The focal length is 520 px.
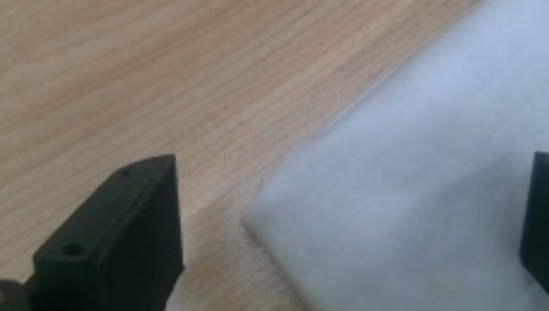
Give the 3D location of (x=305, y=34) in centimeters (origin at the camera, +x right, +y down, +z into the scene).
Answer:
(0.8, -3.2, 13.5)

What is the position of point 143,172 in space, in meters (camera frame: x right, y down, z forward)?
(-0.022, 0.003, 0.090)

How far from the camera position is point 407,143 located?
0.327 feet

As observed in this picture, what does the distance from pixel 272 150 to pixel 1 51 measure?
0.077 m

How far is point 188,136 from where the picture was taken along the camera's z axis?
129 mm

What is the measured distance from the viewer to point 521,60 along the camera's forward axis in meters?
0.123

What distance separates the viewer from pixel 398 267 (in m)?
0.095

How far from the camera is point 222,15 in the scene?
138 millimetres

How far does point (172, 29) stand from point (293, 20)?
0.032 m

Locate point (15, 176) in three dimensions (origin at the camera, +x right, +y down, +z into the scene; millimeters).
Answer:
(-63, 5, 128)

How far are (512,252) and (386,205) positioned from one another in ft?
0.084

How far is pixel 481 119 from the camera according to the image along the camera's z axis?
102 mm

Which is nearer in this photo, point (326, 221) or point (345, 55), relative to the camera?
point (326, 221)

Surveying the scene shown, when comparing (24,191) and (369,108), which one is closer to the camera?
(369,108)

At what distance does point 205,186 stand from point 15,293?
6.2cm

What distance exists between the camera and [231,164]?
126 mm

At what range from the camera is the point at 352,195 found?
9.8 cm

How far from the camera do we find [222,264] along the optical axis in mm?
119

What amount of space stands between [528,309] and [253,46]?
0.289ft

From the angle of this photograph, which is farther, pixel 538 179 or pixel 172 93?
pixel 172 93
